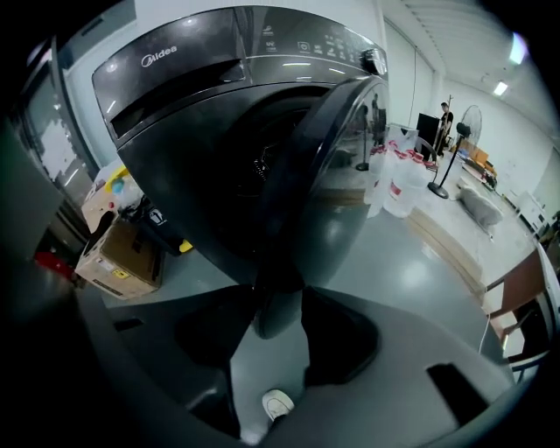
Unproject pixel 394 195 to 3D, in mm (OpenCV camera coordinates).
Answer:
(883, -203, 837)

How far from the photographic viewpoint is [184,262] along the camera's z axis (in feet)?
2.545

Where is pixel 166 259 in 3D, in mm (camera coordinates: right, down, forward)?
(-879, 291, 808)

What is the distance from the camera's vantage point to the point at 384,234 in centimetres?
75.7

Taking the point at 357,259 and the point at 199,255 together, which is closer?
the point at 357,259

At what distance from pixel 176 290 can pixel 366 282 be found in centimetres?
110.2

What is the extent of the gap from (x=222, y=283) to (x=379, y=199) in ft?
3.588

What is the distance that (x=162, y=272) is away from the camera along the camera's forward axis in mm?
730

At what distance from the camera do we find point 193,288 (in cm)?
65.3

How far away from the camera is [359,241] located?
734mm

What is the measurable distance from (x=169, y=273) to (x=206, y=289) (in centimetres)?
37.1

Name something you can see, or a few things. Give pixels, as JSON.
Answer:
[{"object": "dark grey washing machine", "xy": [200, 95]}, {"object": "cardboard box", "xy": [122, 259]}]

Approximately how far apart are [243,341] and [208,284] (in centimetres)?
36.5

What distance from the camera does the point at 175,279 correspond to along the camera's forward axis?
0.695 metres

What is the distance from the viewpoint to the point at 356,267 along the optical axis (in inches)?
25.09

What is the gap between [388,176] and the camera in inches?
25.13
